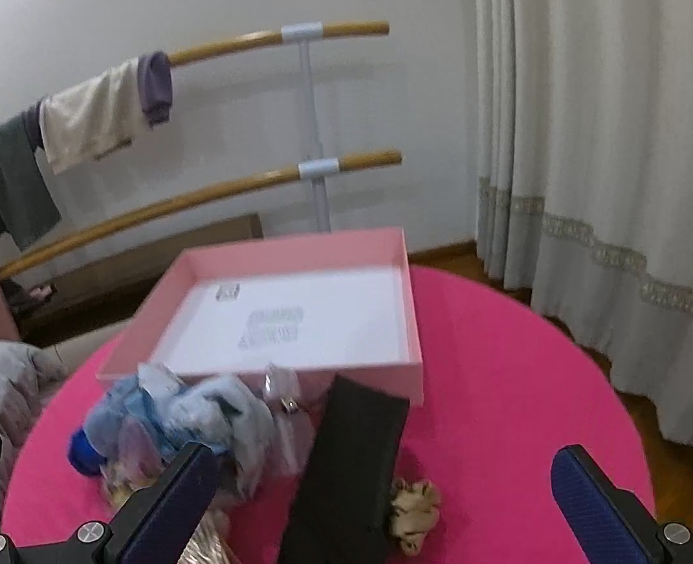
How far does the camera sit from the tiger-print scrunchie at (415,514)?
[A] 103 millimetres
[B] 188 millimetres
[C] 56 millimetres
B
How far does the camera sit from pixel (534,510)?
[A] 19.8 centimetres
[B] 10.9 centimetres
A
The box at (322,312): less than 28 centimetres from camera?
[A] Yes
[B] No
B
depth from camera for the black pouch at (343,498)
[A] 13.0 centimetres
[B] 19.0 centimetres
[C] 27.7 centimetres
B
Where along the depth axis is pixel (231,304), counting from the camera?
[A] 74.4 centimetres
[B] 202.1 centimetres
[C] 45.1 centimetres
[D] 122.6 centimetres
C
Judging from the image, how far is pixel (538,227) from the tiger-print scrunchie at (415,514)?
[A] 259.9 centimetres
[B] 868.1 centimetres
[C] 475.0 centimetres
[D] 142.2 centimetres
D
